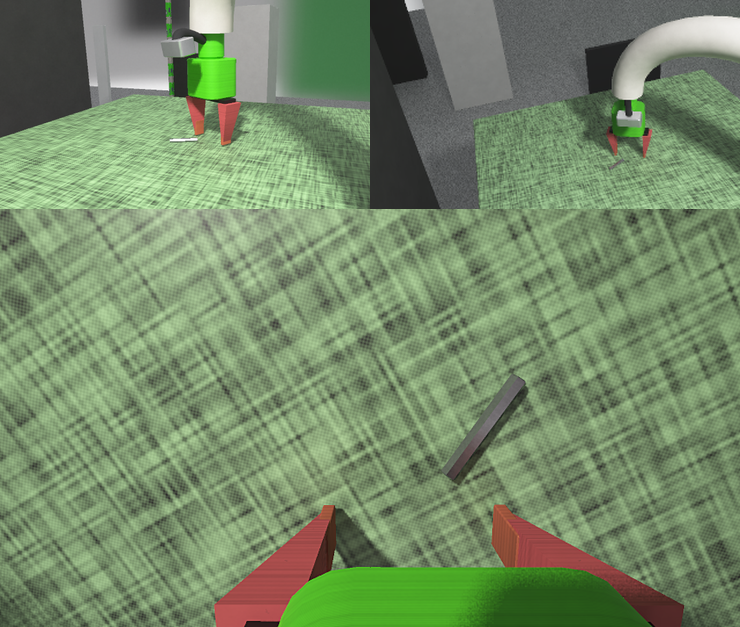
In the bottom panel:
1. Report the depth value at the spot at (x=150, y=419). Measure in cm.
14.8 centimetres
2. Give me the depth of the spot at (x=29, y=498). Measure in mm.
156 millimetres
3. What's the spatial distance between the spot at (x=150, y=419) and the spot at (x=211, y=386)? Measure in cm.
2.9 centimetres
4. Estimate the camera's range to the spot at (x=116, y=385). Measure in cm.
14.6 centimetres
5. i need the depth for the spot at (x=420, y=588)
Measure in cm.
6.4 centimetres
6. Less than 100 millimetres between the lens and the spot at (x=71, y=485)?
No
